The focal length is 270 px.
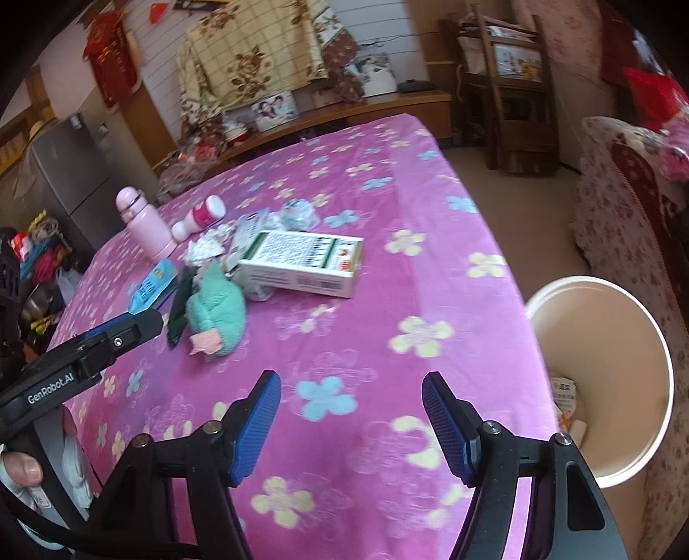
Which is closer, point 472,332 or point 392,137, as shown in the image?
point 472,332

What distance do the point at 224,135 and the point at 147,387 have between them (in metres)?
1.55

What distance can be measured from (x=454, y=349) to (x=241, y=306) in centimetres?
18.2

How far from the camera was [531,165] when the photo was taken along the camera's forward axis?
37.09 inches

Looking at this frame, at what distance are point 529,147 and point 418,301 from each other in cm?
128.9

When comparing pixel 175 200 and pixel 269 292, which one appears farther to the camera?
pixel 175 200

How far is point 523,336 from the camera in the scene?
0.523 feet

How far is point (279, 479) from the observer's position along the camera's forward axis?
0.14 m

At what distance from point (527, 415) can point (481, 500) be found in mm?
116

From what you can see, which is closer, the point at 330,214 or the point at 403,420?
the point at 403,420

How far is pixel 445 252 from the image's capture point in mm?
228

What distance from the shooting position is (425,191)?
30.0cm

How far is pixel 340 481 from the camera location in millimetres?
135

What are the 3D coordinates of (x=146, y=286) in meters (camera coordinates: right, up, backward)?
(-0.311, 0.027, -0.320)

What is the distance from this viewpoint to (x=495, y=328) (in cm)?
17.0

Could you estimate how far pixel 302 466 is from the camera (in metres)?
0.15

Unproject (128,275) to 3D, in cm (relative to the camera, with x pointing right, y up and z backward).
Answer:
(-52.0, 6.9, -46.4)
